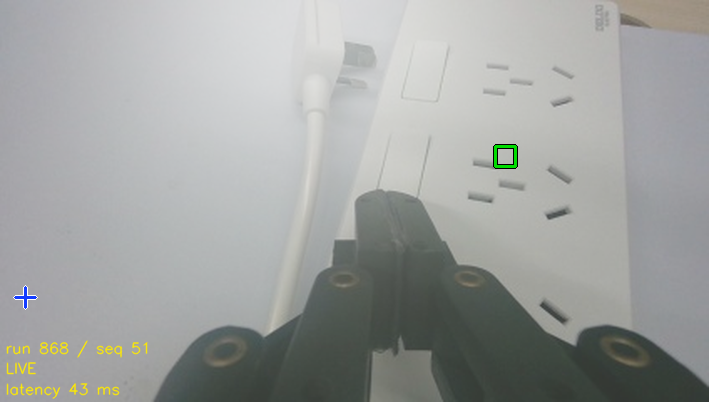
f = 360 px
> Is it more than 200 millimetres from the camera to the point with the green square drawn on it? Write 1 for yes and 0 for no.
0
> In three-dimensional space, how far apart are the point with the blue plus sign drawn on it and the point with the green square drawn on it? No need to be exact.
It's about 196 millimetres.
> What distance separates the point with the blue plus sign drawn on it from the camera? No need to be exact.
That's 149 millimetres.
